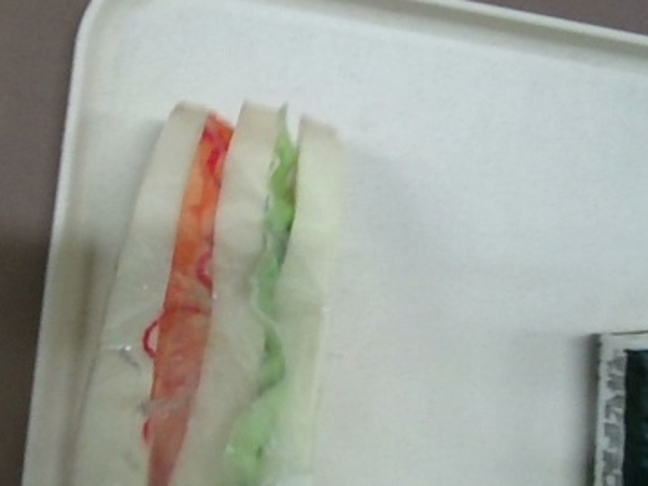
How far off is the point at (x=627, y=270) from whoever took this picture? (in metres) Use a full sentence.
The distance between the camera and the point at (x=627, y=270) comes out to 0.251 meters.
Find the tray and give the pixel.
(x=524, y=163)
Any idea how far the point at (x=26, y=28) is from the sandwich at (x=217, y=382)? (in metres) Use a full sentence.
The distance of the point at (x=26, y=28) from the sandwich at (x=217, y=382) is about 0.148 meters.
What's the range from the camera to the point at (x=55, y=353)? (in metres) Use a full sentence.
Relative to the camera, the point at (x=55, y=353) sits at a depth of 0.219 meters.
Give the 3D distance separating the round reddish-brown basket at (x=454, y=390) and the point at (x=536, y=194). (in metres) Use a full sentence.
I don't see any round reddish-brown basket in this image.
